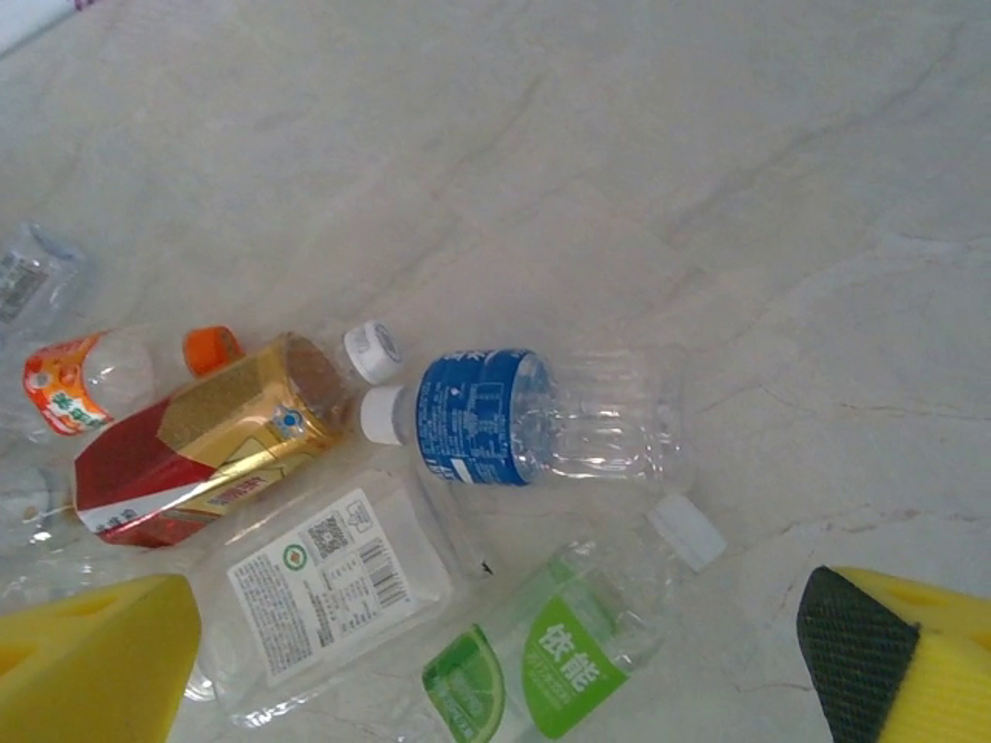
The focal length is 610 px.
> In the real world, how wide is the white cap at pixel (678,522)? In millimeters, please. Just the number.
18
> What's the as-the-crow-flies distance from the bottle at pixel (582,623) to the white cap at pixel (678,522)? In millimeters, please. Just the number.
58
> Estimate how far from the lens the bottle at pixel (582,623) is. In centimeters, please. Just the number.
24.3
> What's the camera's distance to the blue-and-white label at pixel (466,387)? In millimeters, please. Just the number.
270
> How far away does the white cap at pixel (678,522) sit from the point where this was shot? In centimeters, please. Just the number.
25.5
